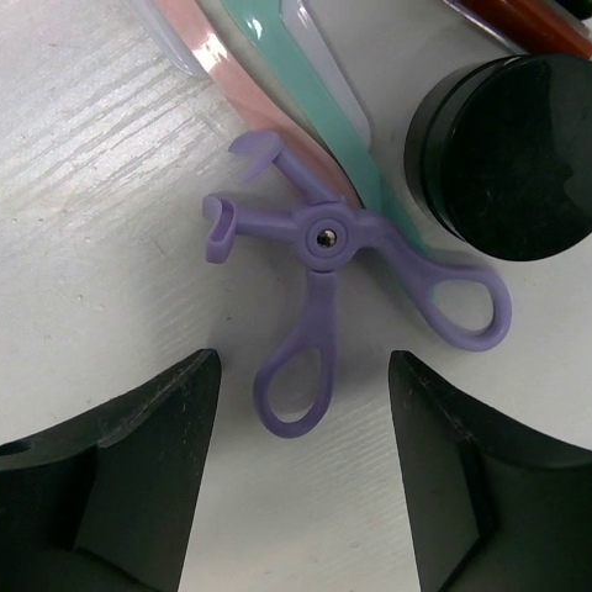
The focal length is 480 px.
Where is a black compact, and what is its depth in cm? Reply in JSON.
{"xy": [519, 157], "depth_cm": 10.0}
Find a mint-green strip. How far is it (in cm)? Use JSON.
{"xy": [259, 19], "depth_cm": 11.3}
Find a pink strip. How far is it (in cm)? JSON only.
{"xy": [317, 157], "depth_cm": 12.6}
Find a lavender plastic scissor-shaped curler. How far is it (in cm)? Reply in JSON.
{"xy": [324, 231], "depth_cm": 12.3}
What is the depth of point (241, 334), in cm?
14.5
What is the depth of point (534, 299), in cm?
15.0
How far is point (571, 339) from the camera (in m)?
0.158
